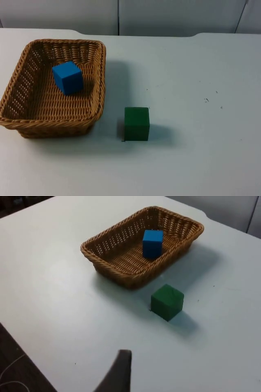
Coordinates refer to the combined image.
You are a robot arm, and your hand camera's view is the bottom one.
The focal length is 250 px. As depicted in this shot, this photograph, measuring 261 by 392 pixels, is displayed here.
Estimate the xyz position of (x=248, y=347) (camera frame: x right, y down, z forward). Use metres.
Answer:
(0.228, 0.089, 0.481)

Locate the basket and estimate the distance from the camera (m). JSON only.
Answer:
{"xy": [110, 269], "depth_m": 0.552}

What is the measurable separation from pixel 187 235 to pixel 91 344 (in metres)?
0.419

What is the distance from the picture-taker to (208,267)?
65.1 cm

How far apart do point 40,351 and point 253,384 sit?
1.293ft

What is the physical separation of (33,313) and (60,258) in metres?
0.204

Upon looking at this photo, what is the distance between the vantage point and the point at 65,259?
693 millimetres

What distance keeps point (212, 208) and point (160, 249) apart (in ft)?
1.175

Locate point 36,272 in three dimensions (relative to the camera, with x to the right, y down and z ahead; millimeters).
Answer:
(-247, -76, 658)

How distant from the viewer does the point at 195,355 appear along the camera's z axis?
473 mm

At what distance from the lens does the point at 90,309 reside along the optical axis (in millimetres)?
563

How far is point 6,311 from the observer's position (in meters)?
0.565

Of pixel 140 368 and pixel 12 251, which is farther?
pixel 12 251

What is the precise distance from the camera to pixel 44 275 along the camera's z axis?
64.6 cm

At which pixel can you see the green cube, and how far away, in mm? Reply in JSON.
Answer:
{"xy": [167, 302], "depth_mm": 500}

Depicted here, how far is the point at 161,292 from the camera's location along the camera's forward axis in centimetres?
52.0

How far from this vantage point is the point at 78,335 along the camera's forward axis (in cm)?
51.4

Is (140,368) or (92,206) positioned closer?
(140,368)

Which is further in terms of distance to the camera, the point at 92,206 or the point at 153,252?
the point at 92,206
